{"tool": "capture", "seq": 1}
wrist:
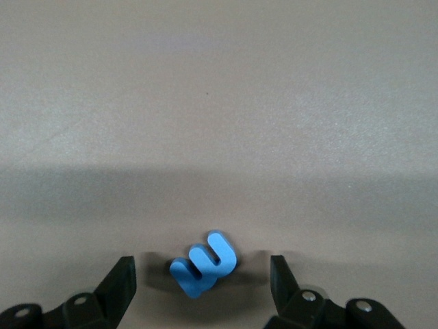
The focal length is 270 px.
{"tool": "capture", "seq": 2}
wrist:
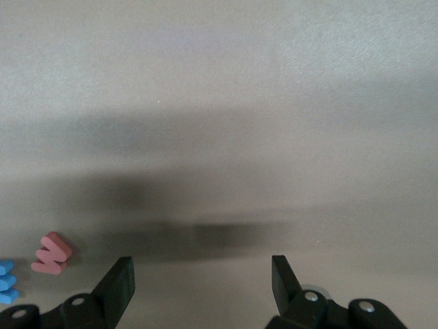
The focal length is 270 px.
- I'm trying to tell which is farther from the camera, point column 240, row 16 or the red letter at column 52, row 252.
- the red letter at column 52, row 252
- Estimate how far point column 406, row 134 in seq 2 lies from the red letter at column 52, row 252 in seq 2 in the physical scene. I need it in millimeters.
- 277mm
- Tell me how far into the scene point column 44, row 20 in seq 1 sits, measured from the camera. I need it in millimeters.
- 163mm
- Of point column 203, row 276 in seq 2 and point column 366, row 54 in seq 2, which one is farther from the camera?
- point column 203, row 276 in seq 2
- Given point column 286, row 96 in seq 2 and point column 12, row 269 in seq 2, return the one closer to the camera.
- point column 286, row 96 in seq 2
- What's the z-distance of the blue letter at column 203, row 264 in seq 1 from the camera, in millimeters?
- 154mm
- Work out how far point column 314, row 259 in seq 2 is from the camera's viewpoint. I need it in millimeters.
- 204mm
